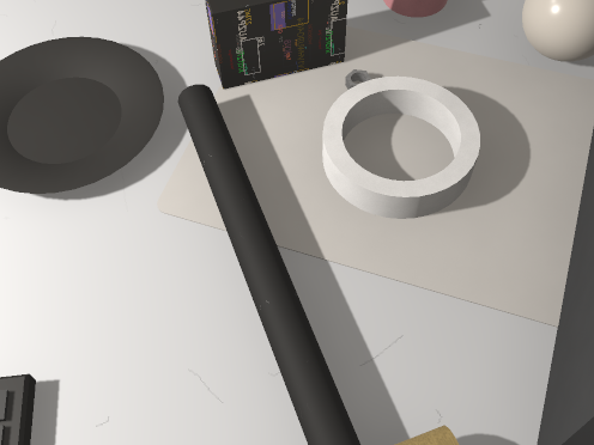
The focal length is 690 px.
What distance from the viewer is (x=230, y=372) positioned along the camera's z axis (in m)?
0.387

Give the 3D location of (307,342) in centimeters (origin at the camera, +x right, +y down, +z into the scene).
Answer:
(0.5, 6.4, 36.9)

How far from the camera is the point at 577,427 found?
0.975ft

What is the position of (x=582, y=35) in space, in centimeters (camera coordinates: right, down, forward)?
(19.1, -12.5, 46.6)

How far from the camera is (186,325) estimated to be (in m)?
0.403

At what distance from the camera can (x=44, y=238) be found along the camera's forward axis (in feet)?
1.433

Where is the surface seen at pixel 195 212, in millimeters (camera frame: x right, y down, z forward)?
(-65, -7, 445)

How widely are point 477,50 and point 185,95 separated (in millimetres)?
221

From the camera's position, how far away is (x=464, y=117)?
0.452 meters

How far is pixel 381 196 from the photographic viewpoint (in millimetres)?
423

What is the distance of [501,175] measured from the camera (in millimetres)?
456

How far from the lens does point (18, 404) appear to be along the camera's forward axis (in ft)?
1.196

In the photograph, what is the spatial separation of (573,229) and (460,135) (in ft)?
0.297

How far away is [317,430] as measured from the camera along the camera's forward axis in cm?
34.4
